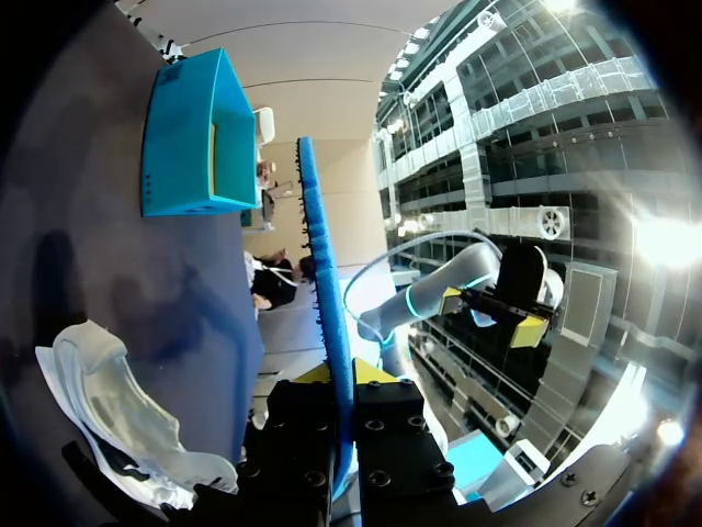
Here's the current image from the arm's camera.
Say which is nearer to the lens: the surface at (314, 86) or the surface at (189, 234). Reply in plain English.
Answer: Closer: the surface at (189, 234)
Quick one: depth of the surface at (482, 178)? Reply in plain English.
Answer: Maybe 3.74 m.
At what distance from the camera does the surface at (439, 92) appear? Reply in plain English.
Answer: I'd say 4.15 m.
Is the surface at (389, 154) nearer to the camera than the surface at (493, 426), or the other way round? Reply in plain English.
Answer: Looks like the surface at (493, 426).
